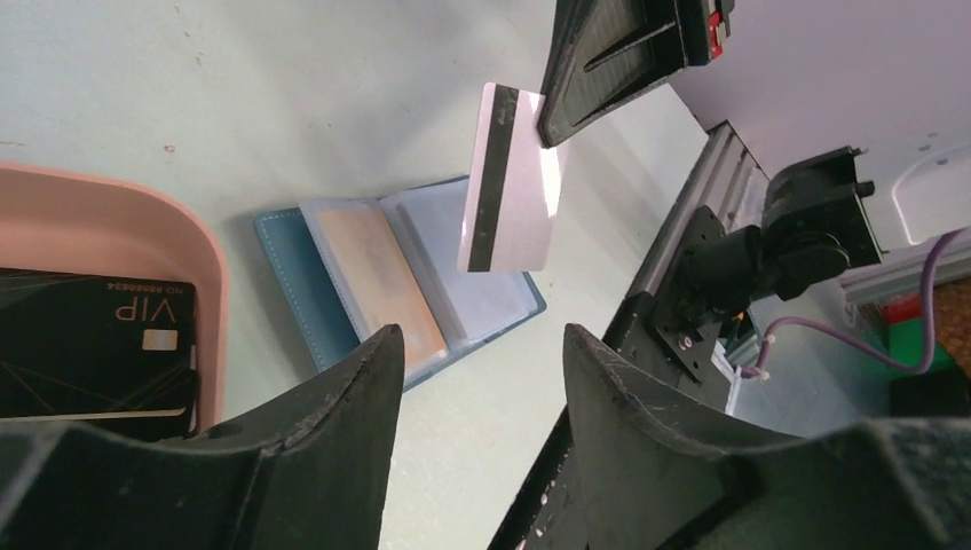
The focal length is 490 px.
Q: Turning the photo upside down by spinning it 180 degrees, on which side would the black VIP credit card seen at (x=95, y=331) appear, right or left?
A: right
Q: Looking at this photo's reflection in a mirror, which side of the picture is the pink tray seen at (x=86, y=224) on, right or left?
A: right
